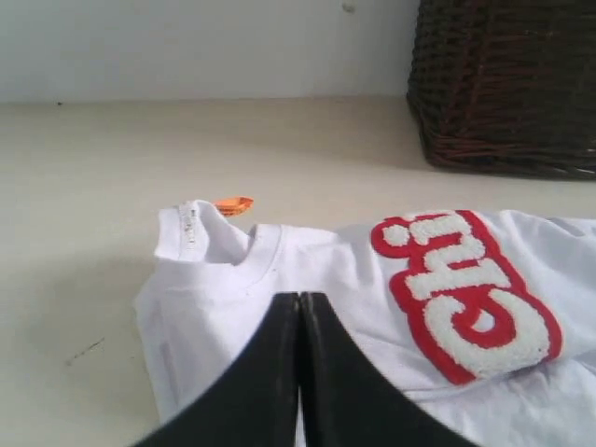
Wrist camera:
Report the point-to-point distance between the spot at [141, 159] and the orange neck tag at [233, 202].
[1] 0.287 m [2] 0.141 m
2
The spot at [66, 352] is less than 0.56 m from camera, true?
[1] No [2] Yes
2
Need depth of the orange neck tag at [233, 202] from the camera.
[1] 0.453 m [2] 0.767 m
1
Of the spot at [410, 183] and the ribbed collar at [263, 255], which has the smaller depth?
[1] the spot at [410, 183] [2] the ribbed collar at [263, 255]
2
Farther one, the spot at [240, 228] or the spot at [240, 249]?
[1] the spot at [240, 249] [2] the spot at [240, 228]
2
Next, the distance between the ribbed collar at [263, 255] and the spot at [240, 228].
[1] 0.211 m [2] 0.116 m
2
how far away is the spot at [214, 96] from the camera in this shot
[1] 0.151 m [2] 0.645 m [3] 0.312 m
2
